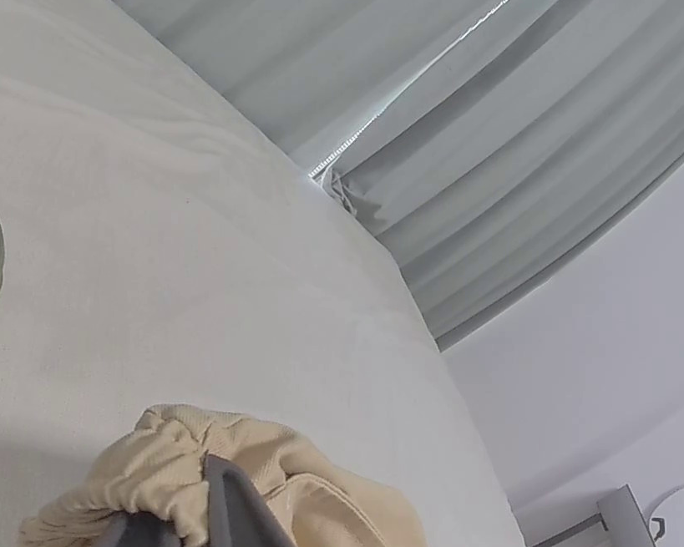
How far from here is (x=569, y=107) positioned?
1.58 meters

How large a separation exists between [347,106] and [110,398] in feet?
4.00

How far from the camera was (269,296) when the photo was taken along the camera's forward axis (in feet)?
1.79

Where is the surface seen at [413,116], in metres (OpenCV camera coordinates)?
(0.249, -0.495, 1.394)

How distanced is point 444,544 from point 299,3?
1.19 m

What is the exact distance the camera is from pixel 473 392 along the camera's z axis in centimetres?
222.9

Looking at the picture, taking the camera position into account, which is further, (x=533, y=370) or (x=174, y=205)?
(x=533, y=370)

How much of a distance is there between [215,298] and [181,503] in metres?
0.37

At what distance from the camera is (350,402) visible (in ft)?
1.88

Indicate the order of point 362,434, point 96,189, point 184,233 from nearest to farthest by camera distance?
point 96,189
point 184,233
point 362,434

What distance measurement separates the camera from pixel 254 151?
38.17 inches

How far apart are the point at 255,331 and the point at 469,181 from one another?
1.43 metres

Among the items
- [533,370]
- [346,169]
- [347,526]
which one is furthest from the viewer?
[533,370]

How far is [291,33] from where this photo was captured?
1.08 meters

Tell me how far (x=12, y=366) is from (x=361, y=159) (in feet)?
4.49

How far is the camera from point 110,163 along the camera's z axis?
39.3cm

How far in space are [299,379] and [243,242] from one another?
0.20 m

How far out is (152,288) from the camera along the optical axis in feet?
1.13

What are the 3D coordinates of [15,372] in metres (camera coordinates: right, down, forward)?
(-0.173, 0.059, 0.189)

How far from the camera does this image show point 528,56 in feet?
4.36

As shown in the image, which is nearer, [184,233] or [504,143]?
[184,233]

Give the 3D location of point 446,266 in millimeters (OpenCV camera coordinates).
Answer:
(450, -26, 1933)

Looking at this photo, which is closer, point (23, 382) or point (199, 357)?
point (23, 382)
